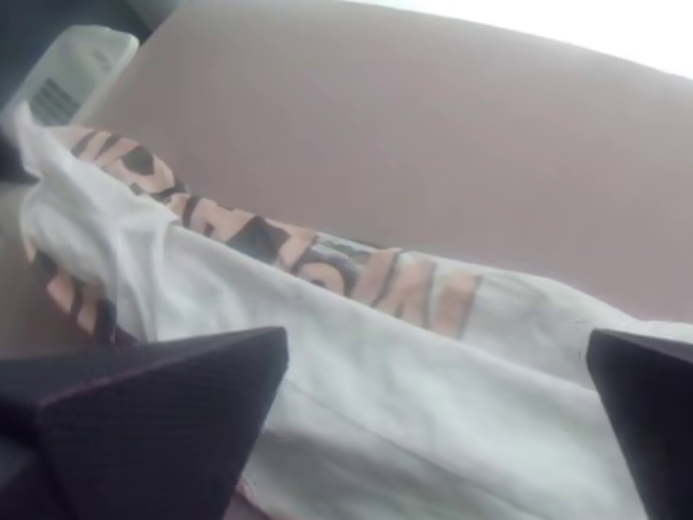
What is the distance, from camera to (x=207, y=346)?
0.276 ft

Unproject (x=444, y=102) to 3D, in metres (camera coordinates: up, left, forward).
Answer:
(0.119, -0.072, 0.357)

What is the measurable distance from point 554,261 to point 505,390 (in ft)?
0.273

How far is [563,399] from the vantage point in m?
0.240

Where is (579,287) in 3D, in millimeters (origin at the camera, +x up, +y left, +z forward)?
(-18, -131, 261)

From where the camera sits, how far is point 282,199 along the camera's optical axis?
0.380 m

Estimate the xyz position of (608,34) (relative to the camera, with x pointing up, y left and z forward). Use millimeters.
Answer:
(180, -203, 325)

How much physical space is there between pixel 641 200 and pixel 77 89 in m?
1.027

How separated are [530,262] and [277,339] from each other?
0.214 metres

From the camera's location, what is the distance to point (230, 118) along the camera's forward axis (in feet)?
1.488

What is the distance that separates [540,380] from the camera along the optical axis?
0.812 feet

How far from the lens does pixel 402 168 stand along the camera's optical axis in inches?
13.62

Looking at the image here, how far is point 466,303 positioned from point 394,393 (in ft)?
0.230

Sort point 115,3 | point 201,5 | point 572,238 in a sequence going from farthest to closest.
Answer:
point 115,3 → point 201,5 → point 572,238

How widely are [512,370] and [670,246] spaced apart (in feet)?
0.391

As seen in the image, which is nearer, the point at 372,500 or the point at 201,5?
the point at 372,500

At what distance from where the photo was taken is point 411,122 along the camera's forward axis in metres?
0.360

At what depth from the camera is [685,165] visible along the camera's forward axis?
0.847ft

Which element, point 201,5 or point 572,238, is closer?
point 572,238

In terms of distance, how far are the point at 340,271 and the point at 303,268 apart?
0.097 feet

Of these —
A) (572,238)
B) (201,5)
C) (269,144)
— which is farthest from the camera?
(201,5)

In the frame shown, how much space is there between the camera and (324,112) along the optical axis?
1.321 ft

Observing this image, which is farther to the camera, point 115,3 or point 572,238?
point 115,3
